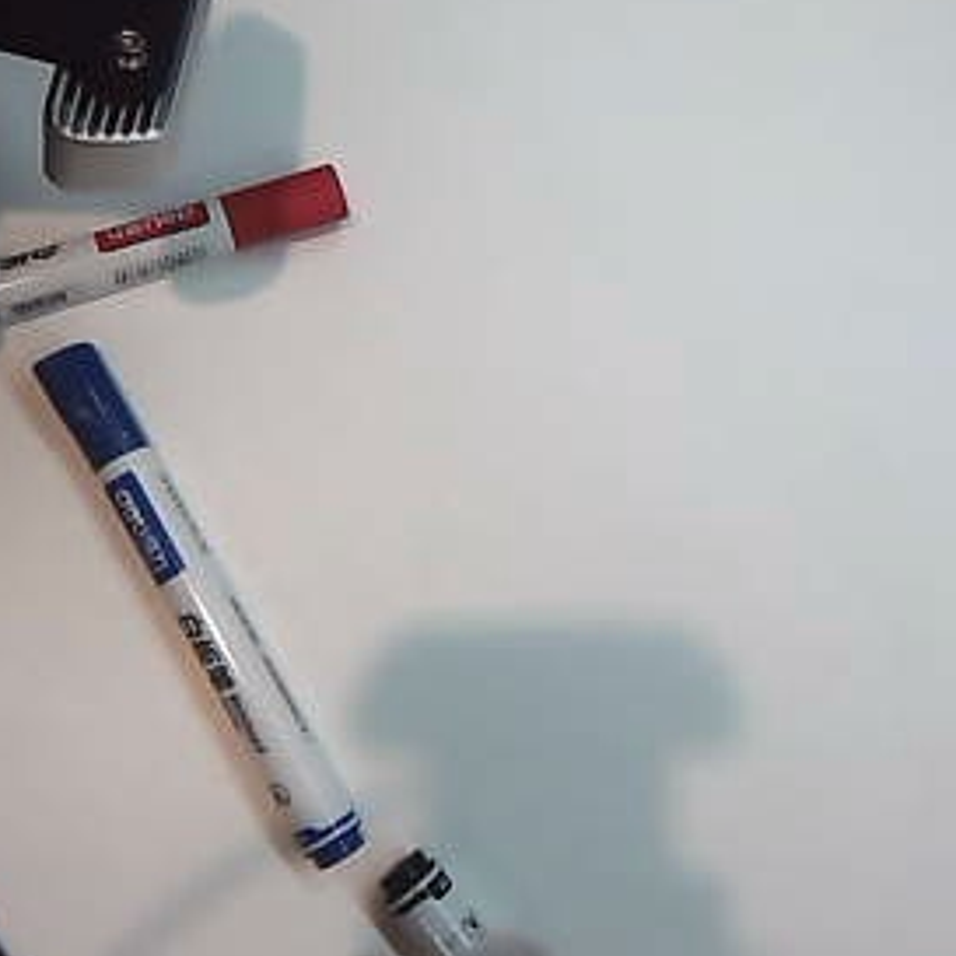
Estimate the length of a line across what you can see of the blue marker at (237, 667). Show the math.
True size ~ 14.2 cm
Edges: (60, 351), (343, 855)
Size in the image = sqrt((343 - 60)**2 + (855 - 351)**2) = 578 px
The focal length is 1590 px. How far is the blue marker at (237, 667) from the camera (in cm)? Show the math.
Depth = focal length * true size / size in the image = 1590 * 14.2 / 578 = 39.1 cm
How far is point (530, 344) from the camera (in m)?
0.433
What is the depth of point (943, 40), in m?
0.475
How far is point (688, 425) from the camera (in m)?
0.437
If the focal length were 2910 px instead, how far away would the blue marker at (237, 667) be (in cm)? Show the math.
Depth = focal length * true size / size in the image = 2910 * 14.2 / 578 = 71.5 cm
